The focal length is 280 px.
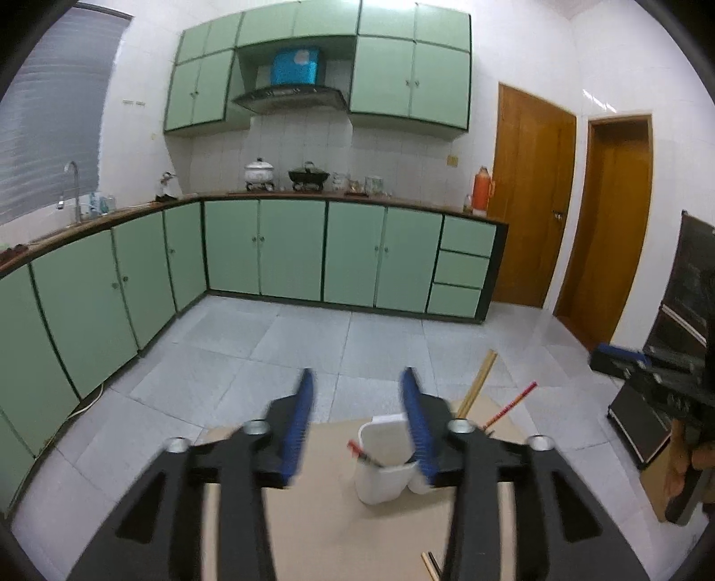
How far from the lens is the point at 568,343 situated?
5.776 feet

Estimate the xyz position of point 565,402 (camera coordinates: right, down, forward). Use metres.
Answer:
(1.190, 0.560, 1.160)

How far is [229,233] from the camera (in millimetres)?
1756

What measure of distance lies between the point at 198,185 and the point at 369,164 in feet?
5.271

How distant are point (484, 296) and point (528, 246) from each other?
879mm

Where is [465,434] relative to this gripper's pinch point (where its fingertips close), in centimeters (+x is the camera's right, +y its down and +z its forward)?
(3.6, 0.8, -5.3)

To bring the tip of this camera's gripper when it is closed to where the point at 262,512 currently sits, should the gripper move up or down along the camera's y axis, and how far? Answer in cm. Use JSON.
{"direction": "down", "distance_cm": 2.0}

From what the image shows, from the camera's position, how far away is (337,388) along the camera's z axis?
1250 millimetres

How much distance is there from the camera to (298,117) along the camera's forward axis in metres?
1.835

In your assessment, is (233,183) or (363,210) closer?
(363,210)

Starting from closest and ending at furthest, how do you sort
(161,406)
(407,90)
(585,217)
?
(161,406), (407,90), (585,217)

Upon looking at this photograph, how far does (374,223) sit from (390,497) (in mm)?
1557

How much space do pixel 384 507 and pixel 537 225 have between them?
100.68 inches

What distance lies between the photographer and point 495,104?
1617 millimetres

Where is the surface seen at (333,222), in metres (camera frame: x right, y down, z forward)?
(-0.149, -0.517, 1.680)

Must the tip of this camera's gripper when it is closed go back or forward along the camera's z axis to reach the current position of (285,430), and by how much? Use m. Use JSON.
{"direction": "back", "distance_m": 0.046}

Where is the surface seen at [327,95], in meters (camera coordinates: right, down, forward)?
(-0.193, -1.370, 1.411)

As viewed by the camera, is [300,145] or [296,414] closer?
[296,414]

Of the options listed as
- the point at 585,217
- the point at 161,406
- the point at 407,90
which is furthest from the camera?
the point at 585,217

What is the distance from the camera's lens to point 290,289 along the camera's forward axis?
75.38 inches

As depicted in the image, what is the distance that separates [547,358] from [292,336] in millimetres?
1726

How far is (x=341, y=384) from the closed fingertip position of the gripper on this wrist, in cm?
120.3

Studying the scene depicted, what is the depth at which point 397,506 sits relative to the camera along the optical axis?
31.4cm

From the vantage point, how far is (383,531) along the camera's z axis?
27.5 centimetres

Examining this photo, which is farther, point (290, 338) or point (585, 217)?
point (585, 217)

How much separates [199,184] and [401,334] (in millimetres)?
2248

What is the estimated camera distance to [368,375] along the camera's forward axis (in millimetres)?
1353
